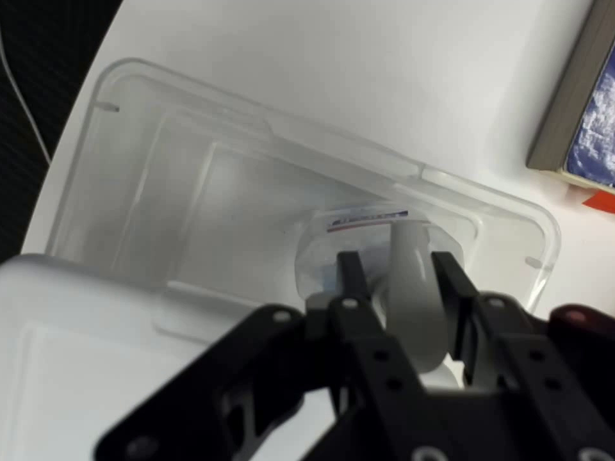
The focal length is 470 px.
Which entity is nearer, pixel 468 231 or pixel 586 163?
pixel 586 163

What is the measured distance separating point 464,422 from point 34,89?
46.25 inches

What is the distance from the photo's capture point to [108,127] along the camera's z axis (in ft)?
0.73

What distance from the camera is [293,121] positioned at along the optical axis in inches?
11.94

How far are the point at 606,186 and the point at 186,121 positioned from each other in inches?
9.94

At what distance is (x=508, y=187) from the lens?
30.8cm

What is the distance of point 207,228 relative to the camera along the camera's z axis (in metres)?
0.31

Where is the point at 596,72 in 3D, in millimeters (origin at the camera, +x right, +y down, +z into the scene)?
(159, -87, 260)

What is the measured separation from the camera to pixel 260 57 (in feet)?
0.97

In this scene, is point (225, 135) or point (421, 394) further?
point (225, 135)

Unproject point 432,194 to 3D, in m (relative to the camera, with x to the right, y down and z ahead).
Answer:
(0.082, -0.024, 0.309)

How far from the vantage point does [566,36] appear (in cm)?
29.2

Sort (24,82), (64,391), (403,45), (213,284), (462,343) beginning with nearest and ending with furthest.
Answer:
(462,343) < (64,391) < (403,45) < (213,284) < (24,82)

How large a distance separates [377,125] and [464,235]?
0.306 feet

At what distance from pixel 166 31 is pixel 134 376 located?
21.4 cm

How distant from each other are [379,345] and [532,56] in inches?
10.47

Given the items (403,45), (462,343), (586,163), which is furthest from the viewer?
(403,45)

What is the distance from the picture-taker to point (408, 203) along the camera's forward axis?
12.26 inches

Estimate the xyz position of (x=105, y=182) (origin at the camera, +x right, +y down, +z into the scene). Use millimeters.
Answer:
(-115, -28, 268)

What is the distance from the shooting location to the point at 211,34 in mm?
295

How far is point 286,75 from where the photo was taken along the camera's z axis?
0.30m

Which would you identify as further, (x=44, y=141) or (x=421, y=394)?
(x=44, y=141)

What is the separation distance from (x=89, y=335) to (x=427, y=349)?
12.7 centimetres
